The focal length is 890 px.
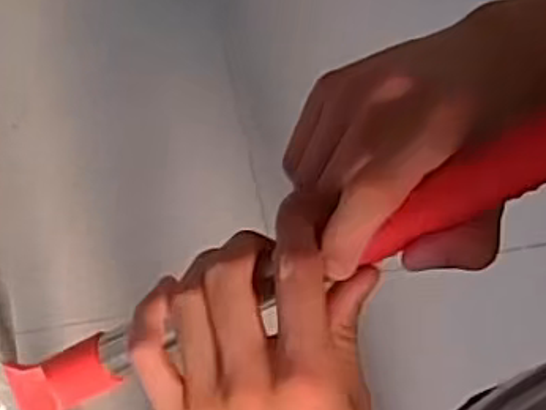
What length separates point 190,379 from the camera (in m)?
0.343

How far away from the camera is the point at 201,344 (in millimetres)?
342

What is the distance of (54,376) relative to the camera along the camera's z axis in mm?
406

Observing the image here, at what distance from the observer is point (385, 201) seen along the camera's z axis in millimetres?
333

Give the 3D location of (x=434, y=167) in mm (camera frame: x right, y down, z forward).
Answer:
(60, -14, 335)

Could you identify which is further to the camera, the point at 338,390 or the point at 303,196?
the point at 303,196

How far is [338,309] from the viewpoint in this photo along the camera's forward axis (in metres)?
0.348

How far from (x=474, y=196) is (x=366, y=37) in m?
2.280

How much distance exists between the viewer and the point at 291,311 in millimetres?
329

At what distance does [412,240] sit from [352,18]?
2.279 meters

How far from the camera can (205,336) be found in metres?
0.341

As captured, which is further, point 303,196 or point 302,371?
point 303,196

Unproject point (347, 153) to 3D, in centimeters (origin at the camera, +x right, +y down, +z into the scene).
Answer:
(3.0, -2.0, 35.5)

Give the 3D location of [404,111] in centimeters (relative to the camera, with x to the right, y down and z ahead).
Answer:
(5.0, -3.5, 34.1)

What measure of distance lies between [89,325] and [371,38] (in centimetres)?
128.0

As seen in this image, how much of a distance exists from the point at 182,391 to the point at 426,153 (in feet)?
0.433

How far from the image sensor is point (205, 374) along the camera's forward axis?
340mm

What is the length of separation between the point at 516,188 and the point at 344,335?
8.5 centimetres

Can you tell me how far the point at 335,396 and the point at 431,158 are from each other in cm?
9.6

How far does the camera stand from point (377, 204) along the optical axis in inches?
13.11
